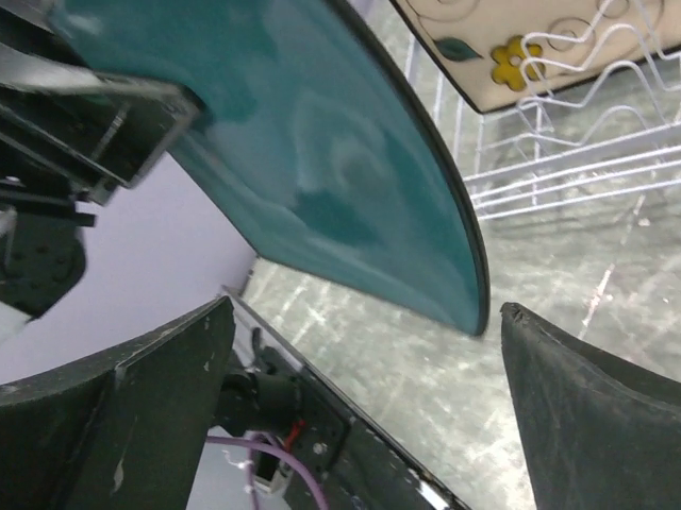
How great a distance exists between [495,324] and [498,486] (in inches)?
4.96

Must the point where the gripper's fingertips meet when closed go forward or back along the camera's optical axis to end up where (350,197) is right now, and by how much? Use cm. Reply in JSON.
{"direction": "forward", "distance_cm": 3.6}

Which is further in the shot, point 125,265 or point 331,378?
point 125,265

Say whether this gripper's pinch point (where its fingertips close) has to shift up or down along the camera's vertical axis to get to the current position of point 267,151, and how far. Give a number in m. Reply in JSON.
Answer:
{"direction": "up", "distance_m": 0.062}

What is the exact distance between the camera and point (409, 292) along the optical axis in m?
0.21

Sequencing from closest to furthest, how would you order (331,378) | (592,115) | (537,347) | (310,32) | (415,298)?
(537,347) < (310,32) < (415,298) < (592,115) < (331,378)

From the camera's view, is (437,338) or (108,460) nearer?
(108,460)

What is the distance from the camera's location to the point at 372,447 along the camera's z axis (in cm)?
44.4

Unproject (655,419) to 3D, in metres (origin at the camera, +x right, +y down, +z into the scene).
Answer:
(0.044, 0.023, 0.060)

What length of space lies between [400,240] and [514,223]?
0.849ft

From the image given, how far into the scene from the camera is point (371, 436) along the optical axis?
44.9cm

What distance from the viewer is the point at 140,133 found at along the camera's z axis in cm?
23.8

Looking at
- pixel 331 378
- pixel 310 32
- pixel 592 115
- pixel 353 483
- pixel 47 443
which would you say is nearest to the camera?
pixel 47 443

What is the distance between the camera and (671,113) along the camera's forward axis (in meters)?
0.33

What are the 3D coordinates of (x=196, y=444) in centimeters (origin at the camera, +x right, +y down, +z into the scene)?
(-3.8, 5.0, 12.5)

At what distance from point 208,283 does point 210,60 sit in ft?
2.10

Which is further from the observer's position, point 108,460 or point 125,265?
point 125,265

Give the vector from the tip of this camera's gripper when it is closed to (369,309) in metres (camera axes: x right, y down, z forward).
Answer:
(0.025, 0.043, 0.363)

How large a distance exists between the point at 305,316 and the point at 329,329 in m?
0.05

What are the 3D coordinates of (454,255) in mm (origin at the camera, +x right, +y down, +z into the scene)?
(41, 0, 163)

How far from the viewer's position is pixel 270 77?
159 mm

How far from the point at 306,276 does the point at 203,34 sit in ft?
1.56

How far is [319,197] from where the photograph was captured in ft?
0.66

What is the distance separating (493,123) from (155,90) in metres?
0.35

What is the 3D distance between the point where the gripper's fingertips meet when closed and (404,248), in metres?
0.04

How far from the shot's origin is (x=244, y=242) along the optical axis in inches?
31.21

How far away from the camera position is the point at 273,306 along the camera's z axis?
0.66 m
